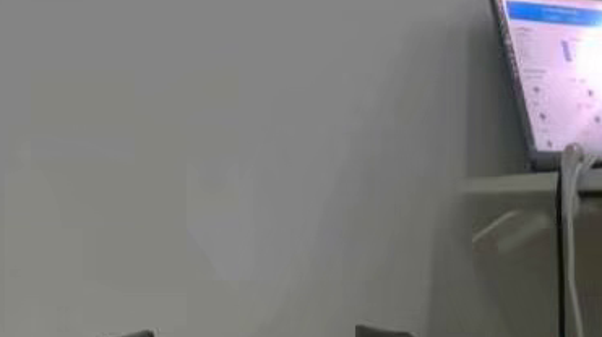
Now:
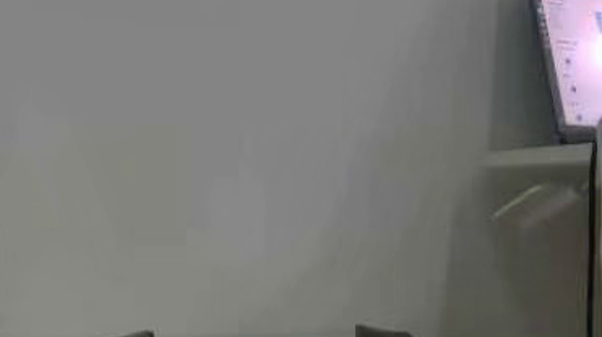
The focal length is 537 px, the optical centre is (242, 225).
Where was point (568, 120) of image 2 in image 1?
[539, 146]
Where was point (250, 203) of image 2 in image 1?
[234, 235]
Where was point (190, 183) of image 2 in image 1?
[175, 219]
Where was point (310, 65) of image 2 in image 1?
[288, 100]
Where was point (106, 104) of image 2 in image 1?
[90, 145]
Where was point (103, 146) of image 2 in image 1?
[88, 185]
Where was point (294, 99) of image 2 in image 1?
[274, 133]
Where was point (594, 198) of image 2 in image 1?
[561, 226]
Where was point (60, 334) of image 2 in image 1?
out of view
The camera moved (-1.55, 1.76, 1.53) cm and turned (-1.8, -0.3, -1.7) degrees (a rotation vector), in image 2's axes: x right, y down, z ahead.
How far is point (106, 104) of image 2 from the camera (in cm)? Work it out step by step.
Same point in image 1: (90, 145)
Lens distortion: small
Corrected for the turn = (90, 145) rotated by (1.8, 0.3, 1.7) degrees = (95, 123)
Shift in y = 123 - 104 = 19 px
Pixels from centre = 123 - 225 = -102 px
Depth = (focal length · move down - pixels from centre · move ahead) / shift = (537 · 1.76 - (-102) · 1.53) / 19 = (945.12 - (-156.06)) / 19 = 1101.18 / 19 = 58.0 cm
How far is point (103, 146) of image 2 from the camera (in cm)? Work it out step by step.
Same point in image 1: (88, 185)
Lens distortion: small
Corrected for the turn = (88, 185) rotated by (1.8, 0.3, 1.7) degrees = (92, 164)
Shift in y = 164 - 146 = 18 px
Pixels from centre = 164 - 225 = -61 px
Depth = (focal length · move down - pixels from centre · move ahead) / shift = (537 · 1.76 - (-61) · 1.53) / 18 = (945.12 - (-93.33)) / 18 = 1038.45 / 18 = 57.7 cm
